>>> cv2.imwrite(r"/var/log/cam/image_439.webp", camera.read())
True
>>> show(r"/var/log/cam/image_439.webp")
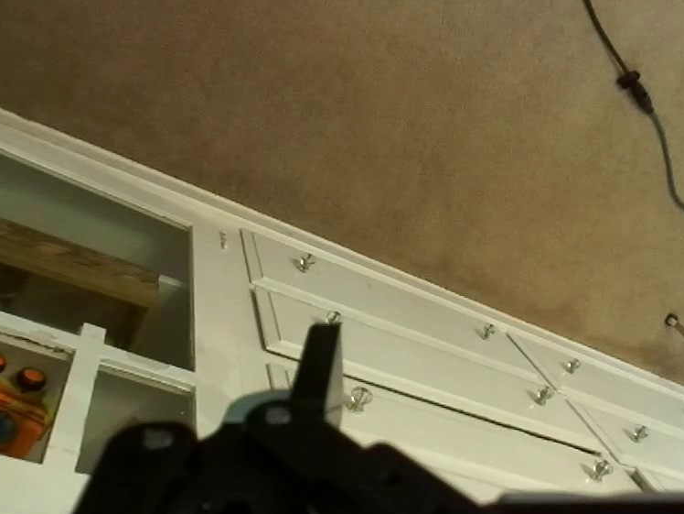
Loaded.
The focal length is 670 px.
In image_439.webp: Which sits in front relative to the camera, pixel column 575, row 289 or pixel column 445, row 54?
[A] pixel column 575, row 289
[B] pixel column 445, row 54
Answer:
B
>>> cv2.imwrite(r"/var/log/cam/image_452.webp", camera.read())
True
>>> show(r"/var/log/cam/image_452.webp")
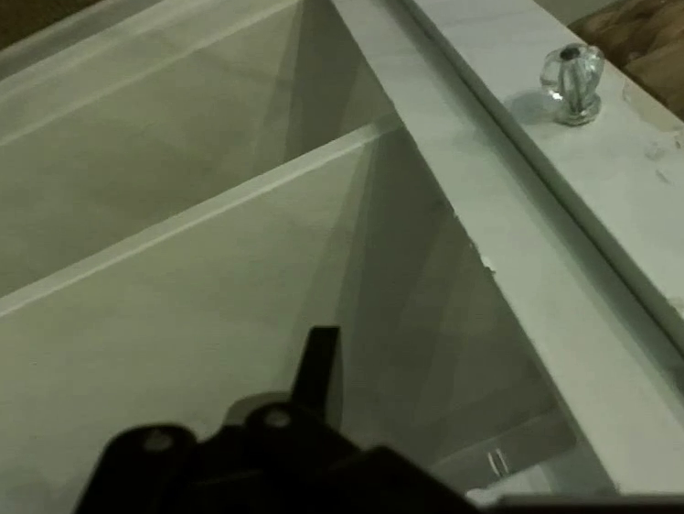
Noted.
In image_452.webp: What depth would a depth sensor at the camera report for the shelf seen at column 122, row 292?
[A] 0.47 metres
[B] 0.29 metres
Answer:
A
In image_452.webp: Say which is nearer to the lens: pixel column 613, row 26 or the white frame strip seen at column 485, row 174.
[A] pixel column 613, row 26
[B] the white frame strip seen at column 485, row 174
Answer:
B
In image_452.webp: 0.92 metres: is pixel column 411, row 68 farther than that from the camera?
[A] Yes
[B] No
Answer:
B
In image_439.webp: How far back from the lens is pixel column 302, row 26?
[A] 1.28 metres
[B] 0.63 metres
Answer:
A
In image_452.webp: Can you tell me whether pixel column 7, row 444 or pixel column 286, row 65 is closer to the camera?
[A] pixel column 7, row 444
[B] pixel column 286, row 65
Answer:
A
